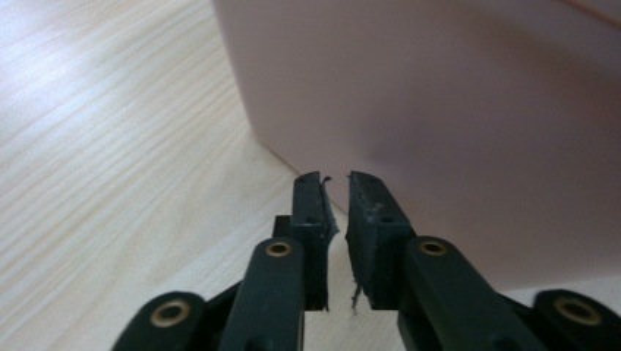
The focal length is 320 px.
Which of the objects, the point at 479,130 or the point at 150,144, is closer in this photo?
the point at 479,130

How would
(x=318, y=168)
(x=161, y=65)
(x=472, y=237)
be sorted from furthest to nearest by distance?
(x=161, y=65) > (x=318, y=168) > (x=472, y=237)

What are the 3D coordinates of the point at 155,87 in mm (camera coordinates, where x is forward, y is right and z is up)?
(197, -96, 55)

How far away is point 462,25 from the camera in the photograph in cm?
6.3

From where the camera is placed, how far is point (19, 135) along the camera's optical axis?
7.08 inches

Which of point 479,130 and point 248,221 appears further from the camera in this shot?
point 248,221

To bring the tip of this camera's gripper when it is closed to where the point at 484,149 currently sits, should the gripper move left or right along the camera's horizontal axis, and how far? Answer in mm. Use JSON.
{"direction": "right", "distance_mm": 34}

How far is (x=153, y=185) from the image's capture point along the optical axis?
0.167 meters

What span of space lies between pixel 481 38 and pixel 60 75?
23.9cm

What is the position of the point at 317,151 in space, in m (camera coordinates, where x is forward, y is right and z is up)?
(0.127, 0.003, 0.010)

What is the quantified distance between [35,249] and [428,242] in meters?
0.179

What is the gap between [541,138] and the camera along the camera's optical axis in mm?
67

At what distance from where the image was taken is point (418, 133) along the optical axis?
92 mm

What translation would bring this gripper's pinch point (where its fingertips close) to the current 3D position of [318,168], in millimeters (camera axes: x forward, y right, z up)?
(30, -6, 11)

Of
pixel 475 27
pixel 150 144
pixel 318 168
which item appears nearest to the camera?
pixel 475 27

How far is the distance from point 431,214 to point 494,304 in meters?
0.040

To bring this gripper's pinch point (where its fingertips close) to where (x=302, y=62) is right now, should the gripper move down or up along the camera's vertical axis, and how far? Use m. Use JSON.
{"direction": "up", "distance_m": 0.039}

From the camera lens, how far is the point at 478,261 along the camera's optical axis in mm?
92

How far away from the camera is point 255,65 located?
0.109 metres

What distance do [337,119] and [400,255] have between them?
0.041 meters

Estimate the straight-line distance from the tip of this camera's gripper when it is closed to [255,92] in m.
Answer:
0.062

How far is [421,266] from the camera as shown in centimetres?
6.5

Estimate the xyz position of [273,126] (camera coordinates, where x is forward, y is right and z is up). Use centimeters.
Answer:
(15.2, -1.8, 2.4)

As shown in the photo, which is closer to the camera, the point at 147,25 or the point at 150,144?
the point at 150,144

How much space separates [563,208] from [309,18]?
0.264 feet

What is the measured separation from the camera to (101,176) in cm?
16.9

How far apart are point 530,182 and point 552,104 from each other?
0.023m
